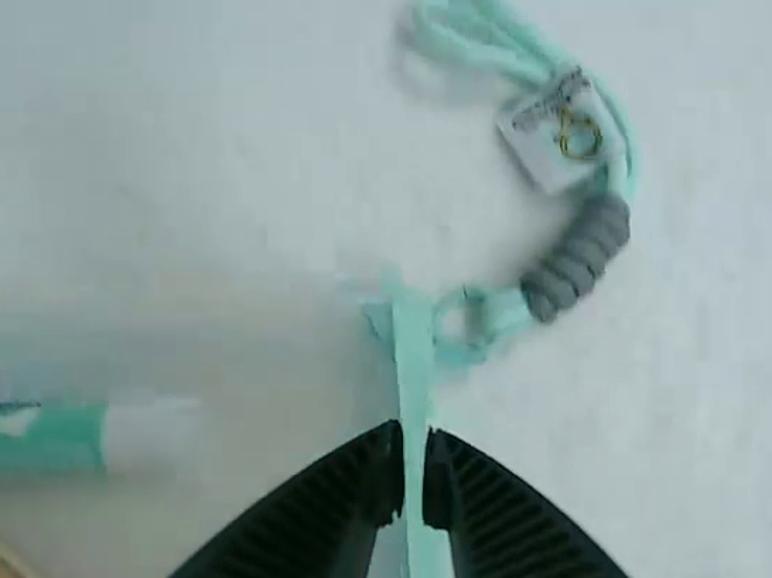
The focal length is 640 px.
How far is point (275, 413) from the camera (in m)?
0.187
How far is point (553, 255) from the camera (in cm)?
18.9
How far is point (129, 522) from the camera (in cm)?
18.3
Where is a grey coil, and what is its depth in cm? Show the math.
Pixel: (564, 276)
Endpoints: (531, 313), (624, 202)
Size in pixels = √((624 − 531)² + (313 − 202)²) = 145 px
Real size ≈ 4.3 cm
Distance = focal length × real size / size in pixels = 640 × 4.3 / 145 = 19.0 cm
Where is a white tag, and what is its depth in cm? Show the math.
Pixel: (562, 133)
Endpoints: (519, 157), (607, 109)
Size in pixels = √((607 − 519)² + (157 − 109)²) = 100 px
Real size ≈ 3.1 cm
Distance = focal length × real size / size in pixels = 640 × 3.1 / 100 = 19.8 cm
